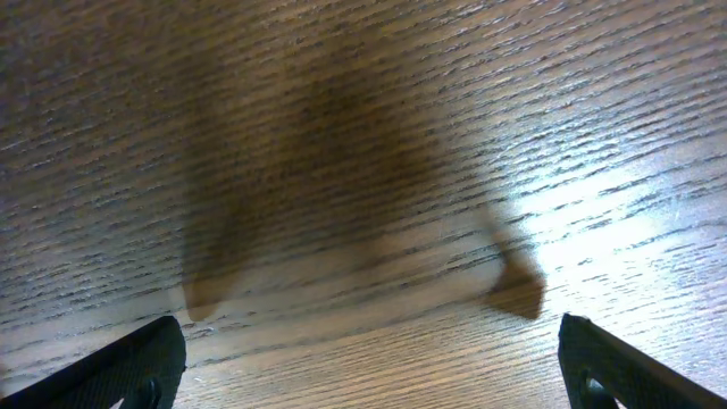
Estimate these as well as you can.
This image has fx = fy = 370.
(1) If you measured straight from the spot at [174, 372] to the spot at [149, 222] with a ruler, what would you get in centimeters? Round it. Return JSON.
Solution: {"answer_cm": 4}
(2) Distance between the spot at [591, 186] and the spot at [343, 318] please
Answer in centimeters. Round it. Return JSON.
Solution: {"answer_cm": 7}
(3) I want the one farther from the camera, the spot at [300, 25] or the spot at [232, 326]. Return JSON.
Solution: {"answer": "spot at [232, 326]"}
